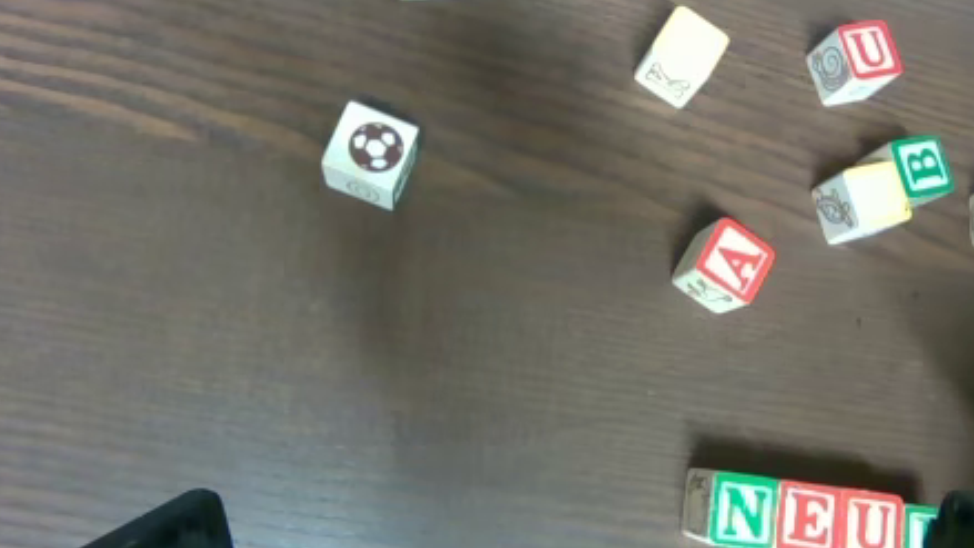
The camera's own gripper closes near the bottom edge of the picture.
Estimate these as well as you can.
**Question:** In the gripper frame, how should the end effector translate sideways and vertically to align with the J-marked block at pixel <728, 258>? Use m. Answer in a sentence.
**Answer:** To line the gripper up with the J-marked block at pixel <728, 258> in its own frame, it should move 0.068 m right and 0.059 m down.

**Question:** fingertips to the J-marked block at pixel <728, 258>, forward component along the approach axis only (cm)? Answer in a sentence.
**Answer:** Measured along the approach axis, the fingertips are short of the J-marked block at pixel <728, 258> by 21.8 cm.

